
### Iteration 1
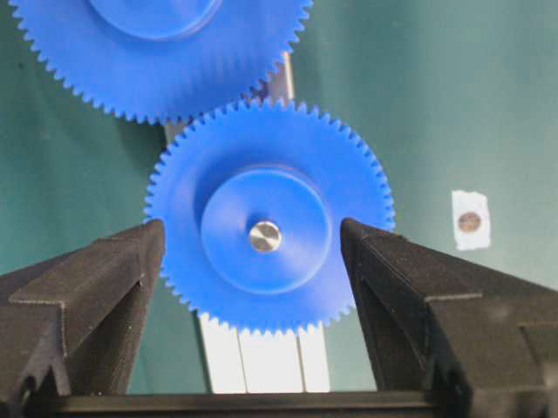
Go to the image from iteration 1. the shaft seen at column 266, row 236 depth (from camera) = 22 cm
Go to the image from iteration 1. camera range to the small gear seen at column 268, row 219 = 22 cm

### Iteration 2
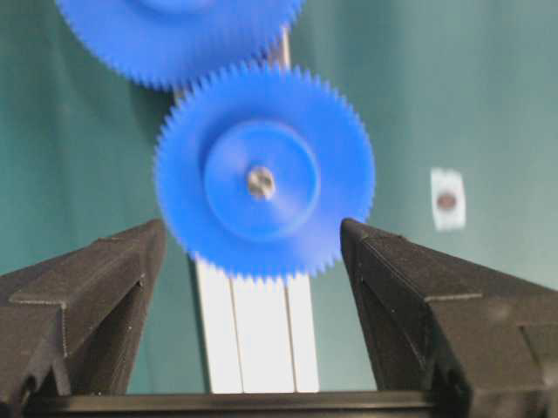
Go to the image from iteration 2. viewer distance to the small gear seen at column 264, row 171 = 25 cm

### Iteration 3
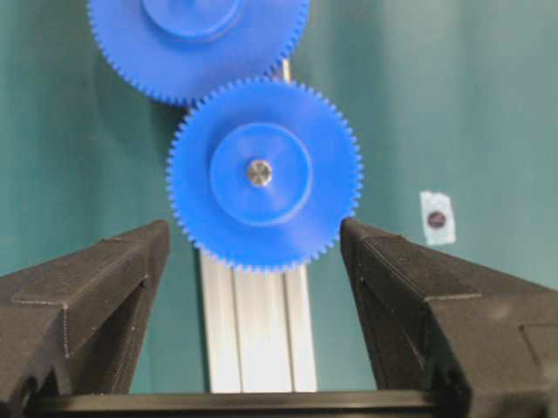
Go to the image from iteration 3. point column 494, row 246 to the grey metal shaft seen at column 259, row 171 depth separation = 7 cm
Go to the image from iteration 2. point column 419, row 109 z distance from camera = 32 cm
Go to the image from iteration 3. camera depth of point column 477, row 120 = 35 cm
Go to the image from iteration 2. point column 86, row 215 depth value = 34 cm
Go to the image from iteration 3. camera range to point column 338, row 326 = 35 cm
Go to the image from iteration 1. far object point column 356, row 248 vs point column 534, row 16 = Point column 534, row 16
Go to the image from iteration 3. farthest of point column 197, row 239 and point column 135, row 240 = Point column 197, row 239
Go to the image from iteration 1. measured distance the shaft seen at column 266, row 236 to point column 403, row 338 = 9 cm
